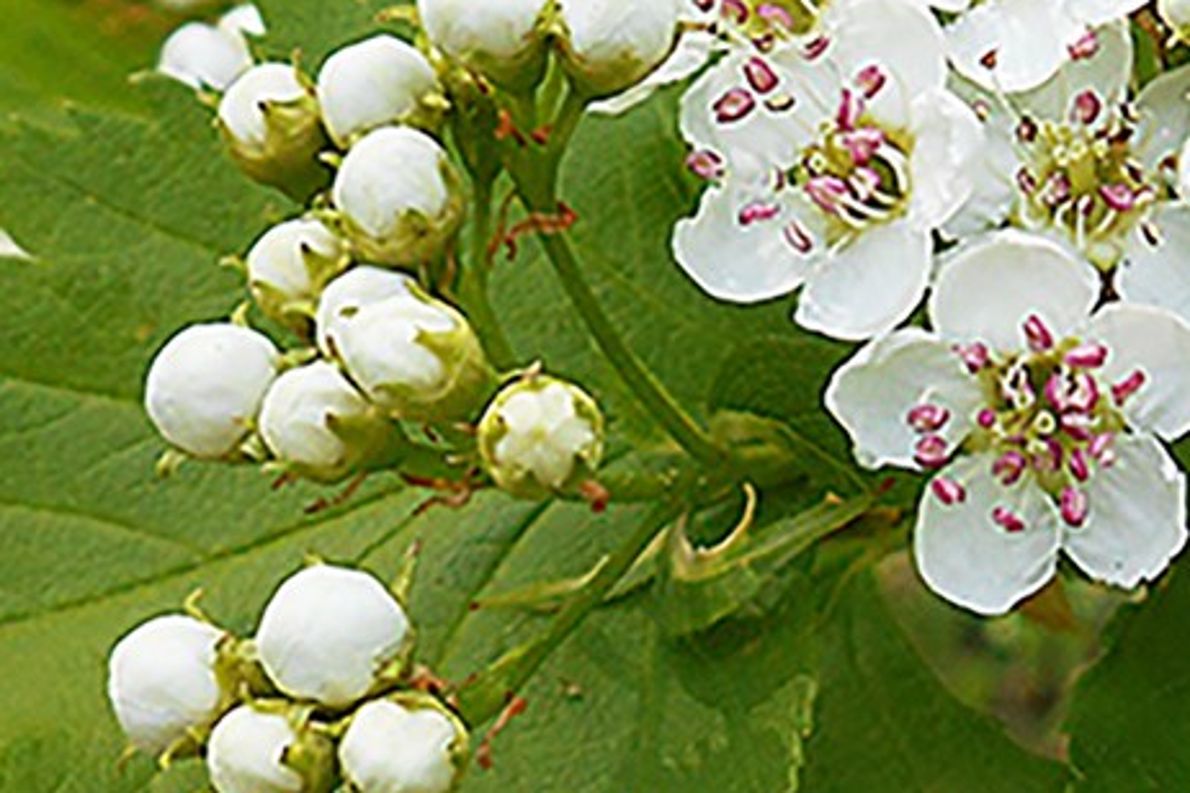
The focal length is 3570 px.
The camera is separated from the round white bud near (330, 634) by 16.0 cm.
